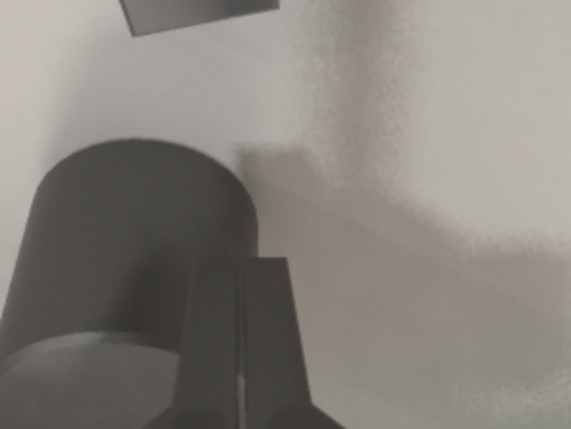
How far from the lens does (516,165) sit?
0.191m

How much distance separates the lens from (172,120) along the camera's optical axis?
0.178m

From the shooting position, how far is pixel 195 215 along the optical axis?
16.9 cm

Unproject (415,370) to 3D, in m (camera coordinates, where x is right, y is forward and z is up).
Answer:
(0.037, 0.245, -0.044)

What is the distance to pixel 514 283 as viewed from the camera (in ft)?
0.719

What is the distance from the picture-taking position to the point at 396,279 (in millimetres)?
217

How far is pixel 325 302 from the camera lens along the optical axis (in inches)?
8.75

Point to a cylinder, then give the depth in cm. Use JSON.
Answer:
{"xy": [110, 294], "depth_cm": 14.9}

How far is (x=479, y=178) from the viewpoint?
19.3cm

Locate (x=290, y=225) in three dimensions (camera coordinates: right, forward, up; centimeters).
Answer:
(0.1, 20.1, -0.2)

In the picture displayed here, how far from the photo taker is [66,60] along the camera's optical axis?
166 mm
